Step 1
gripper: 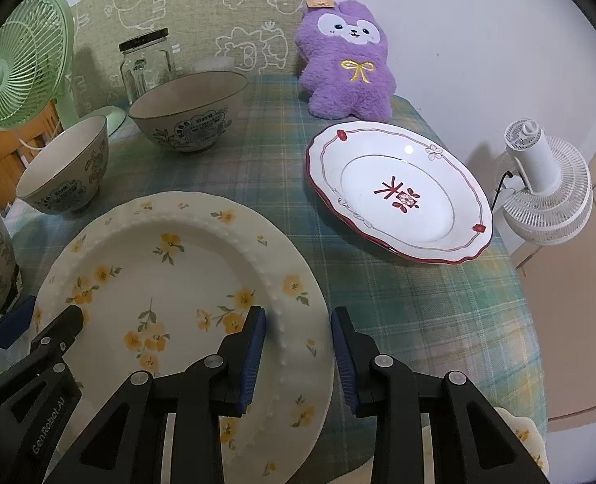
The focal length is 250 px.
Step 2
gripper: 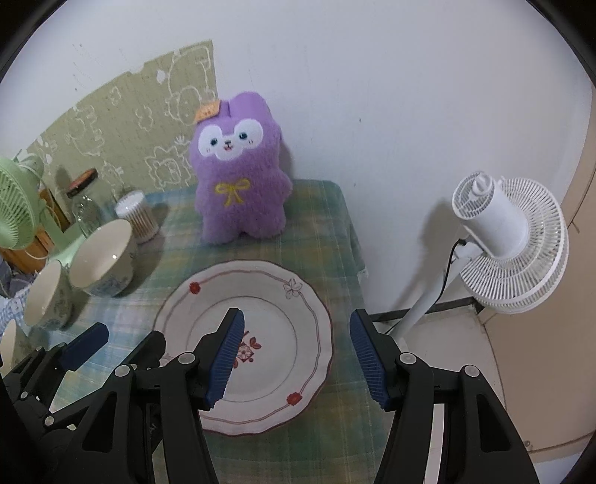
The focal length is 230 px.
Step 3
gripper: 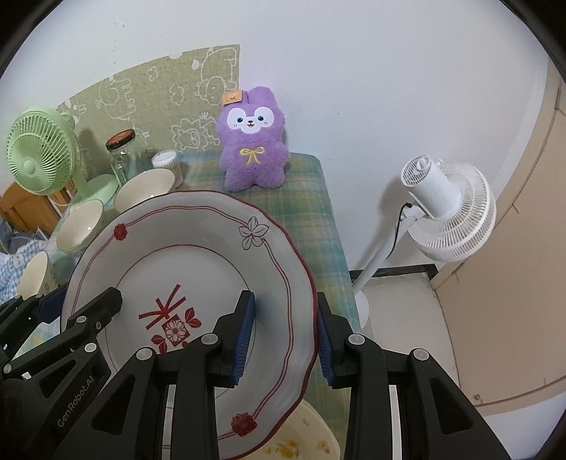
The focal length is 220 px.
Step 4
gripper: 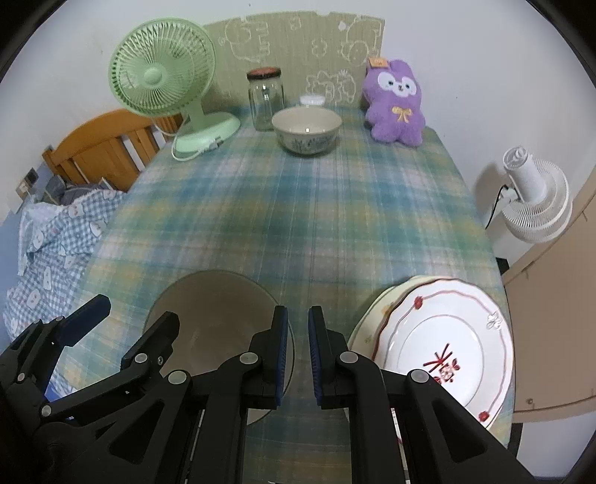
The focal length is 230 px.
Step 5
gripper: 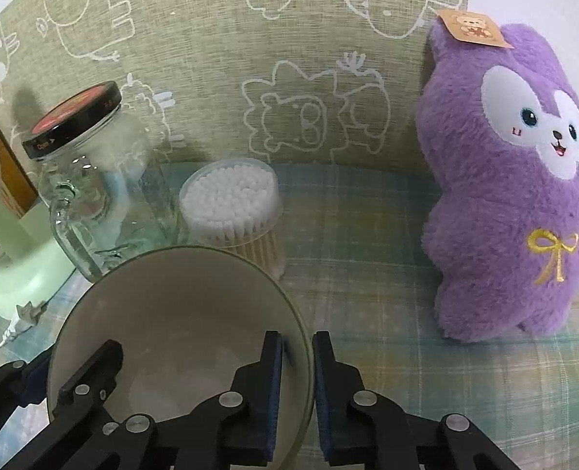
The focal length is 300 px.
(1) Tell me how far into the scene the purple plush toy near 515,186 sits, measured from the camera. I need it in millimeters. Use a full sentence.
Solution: The purple plush toy near 515,186 lies at roughly 120 mm from the camera.
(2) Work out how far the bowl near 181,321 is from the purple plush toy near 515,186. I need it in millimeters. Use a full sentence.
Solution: The vector from the bowl near 181,321 to the purple plush toy near 515,186 has a length of 192 mm.
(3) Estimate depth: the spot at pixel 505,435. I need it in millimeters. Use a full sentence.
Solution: The spot at pixel 505,435 has a depth from the camera of 114 mm.
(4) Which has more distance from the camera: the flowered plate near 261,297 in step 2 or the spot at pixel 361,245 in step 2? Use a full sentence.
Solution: Comparing how far the spot at pixel 361,245 in step 2 and the flowered plate near 261,297 in step 2 are from the camera, the farther is the spot at pixel 361,245 in step 2.
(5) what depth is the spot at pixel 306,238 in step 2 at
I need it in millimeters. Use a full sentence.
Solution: Along the camera's viewing axis, the spot at pixel 306,238 in step 2 is 312 mm out.
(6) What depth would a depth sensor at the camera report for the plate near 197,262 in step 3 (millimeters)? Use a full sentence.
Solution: Along the camera's viewing axis, the plate near 197,262 in step 3 is 145 mm out.
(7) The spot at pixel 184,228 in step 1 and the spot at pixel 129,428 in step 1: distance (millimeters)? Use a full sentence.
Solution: The real-world distance between the spot at pixel 184,228 in step 1 and the spot at pixel 129,428 in step 1 is approximately 125 mm.
